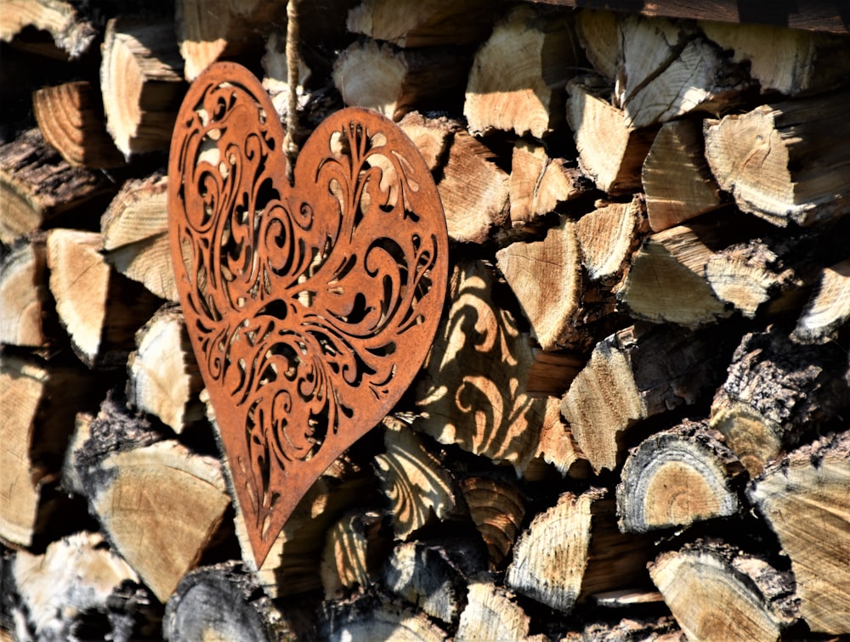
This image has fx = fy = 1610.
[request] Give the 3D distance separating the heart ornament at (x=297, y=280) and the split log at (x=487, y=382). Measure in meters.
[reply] 0.18 metres
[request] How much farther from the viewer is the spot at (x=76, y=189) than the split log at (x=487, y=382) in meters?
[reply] 0.37 metres
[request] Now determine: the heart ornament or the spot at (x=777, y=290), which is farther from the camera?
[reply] the heart ornament
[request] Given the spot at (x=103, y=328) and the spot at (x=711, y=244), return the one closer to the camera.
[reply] the spot at (x=711, y=244)
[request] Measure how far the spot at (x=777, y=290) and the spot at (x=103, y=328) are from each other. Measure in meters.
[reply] 0.75 metres
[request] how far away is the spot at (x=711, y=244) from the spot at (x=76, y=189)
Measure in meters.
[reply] 0.77 metres
